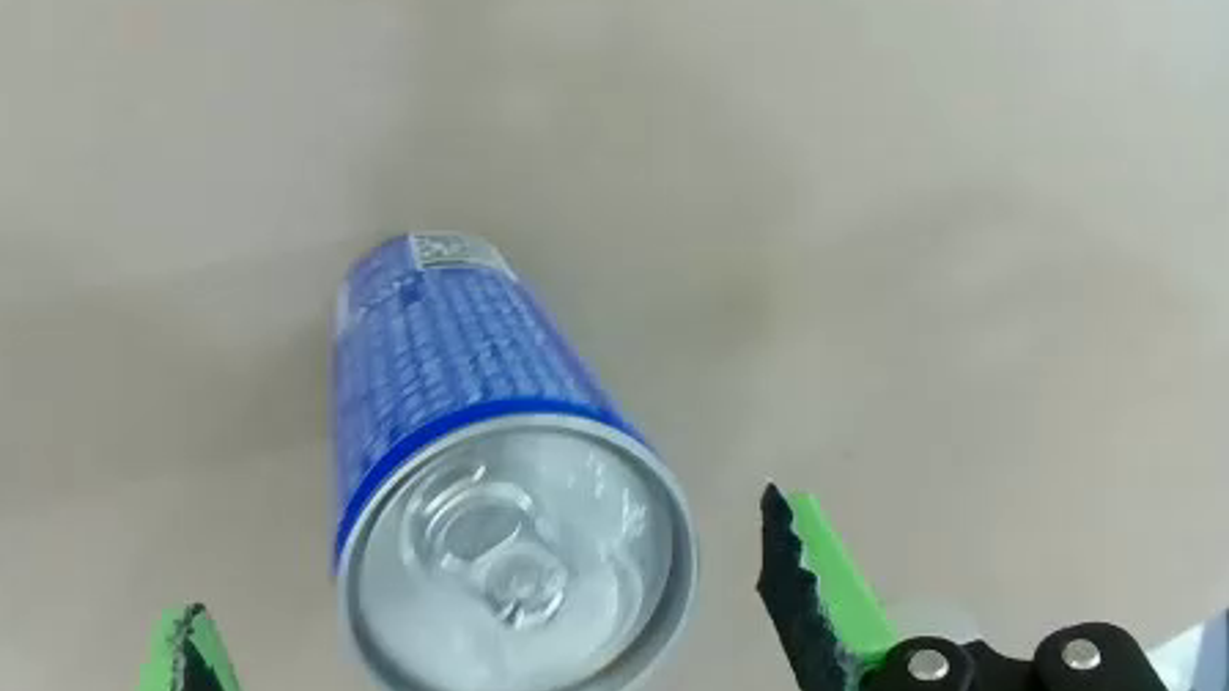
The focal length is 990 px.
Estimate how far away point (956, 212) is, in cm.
28.2
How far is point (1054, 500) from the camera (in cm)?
32.1
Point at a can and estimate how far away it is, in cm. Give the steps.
Pixel: (517, 536)
Endpoints: (339, 487), (674, 480)
Size in the image = √((674 - 339)² + (487 - 480)²) = 335 px
True size ≈ 4.8 cm
Distance from the camera = focal length · true size / size in the image = 990 · 4.8 / 335 = 14.2 cm
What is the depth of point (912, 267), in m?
0.284
